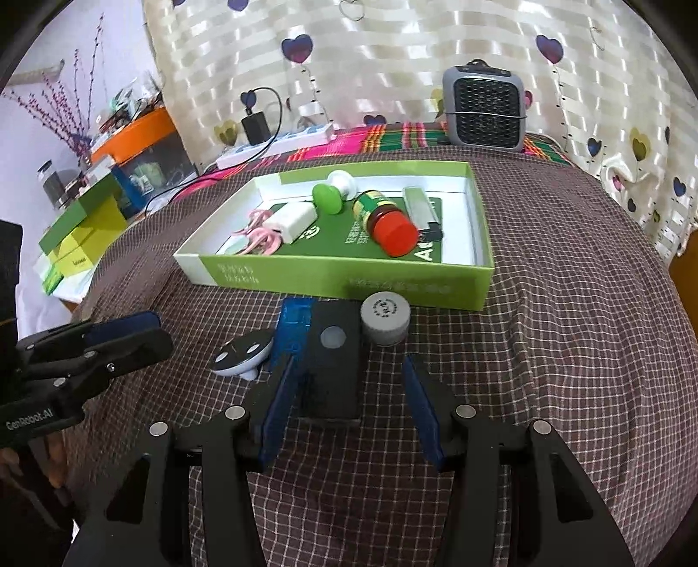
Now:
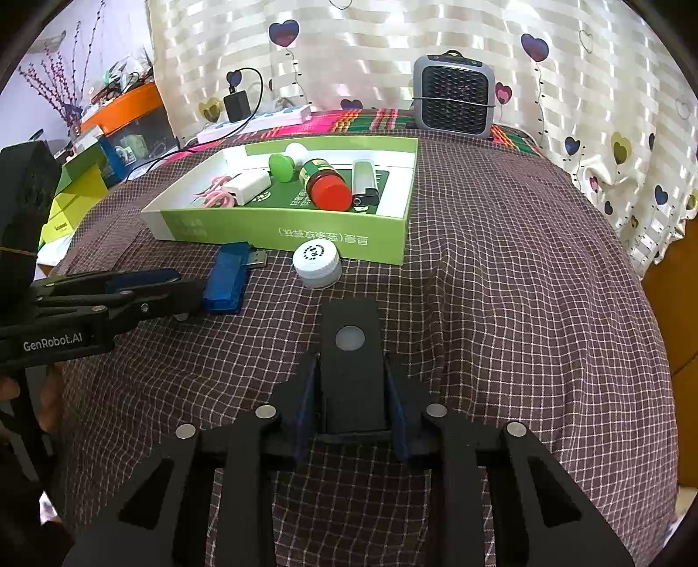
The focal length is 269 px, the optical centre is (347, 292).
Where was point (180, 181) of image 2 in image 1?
[213, 218]
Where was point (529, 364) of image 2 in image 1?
[600, 398]
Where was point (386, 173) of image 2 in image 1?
[439, 200]
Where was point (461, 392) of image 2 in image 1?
hidden
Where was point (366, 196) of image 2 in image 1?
[430, 232]
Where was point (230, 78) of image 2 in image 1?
[245, 99]
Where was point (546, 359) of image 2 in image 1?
[612, 390]
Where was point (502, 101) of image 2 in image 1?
[526, 107]
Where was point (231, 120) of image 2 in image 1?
[252, 143]
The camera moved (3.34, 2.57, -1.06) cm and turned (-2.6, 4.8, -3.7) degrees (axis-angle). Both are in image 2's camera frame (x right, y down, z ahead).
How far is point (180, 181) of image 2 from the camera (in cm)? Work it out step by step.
Match in image 1: (213, 218)
Lens distortion: too large to triangulate
Depth ≈ 22.9 cm
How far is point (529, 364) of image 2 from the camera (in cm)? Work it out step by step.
Match in image 1: (600, 398)
Lens distortion: too large to triangulate
Depth ≈ 11.4 cm
